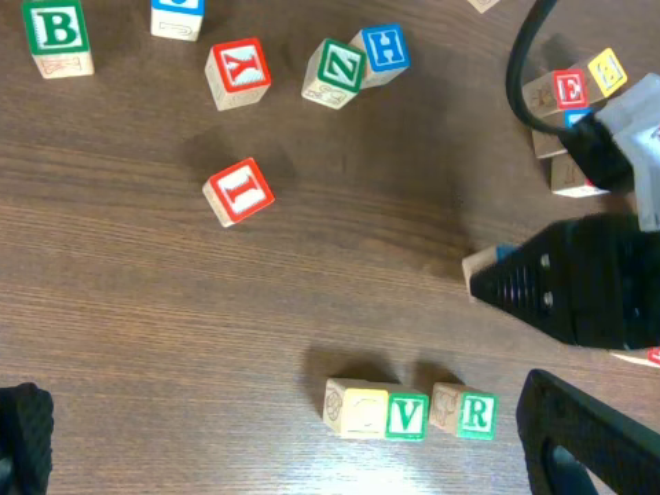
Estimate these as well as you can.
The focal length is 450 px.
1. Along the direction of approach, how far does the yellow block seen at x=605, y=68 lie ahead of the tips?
Projected onto the approach axis, the distance from the fingertips to the yellow block seen at x=605, y=68 comes to 0.309 metres.
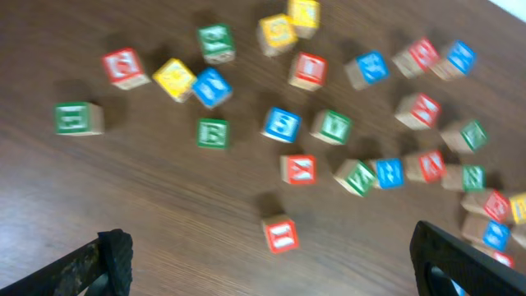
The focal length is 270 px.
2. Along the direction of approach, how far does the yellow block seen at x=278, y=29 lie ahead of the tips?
Projected onto the approach axis, the distance from the fingertips to the yellow block seen at x=278, y=29 comes to 0.249 metres.
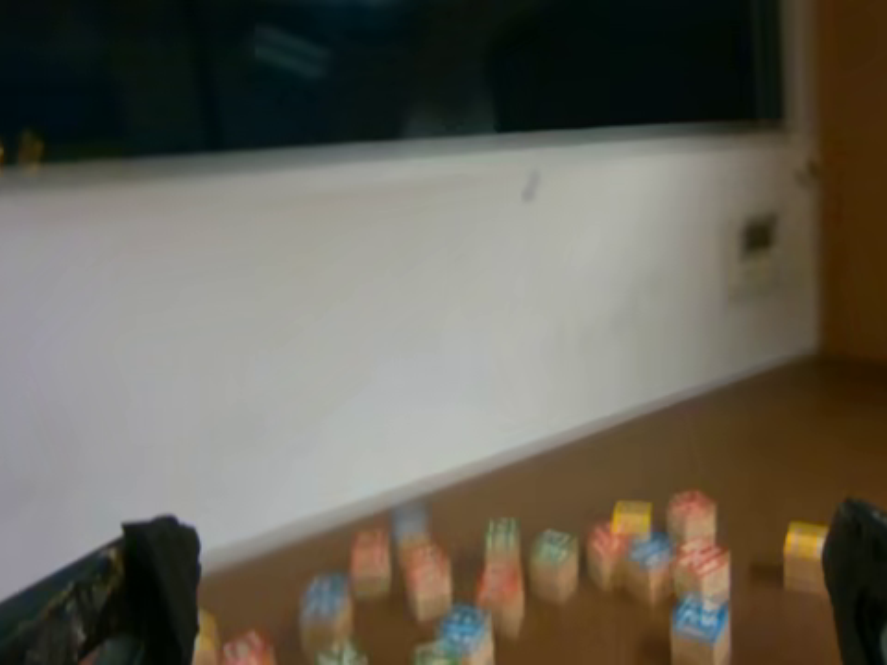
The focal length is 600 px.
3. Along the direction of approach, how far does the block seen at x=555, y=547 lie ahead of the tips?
Projected onto the approach axis, the distance from the fingertips to the block seen at x=555, y=547 comes to 0.301 metres.
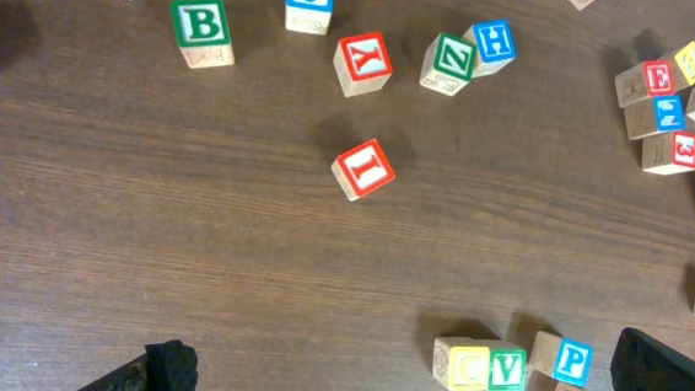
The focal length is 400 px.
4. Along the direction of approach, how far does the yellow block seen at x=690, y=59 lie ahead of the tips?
Projected onto the approach axis, the distance from the fingertips to the yellow block seen at x=690, y=59 comes to 0.310 metres.
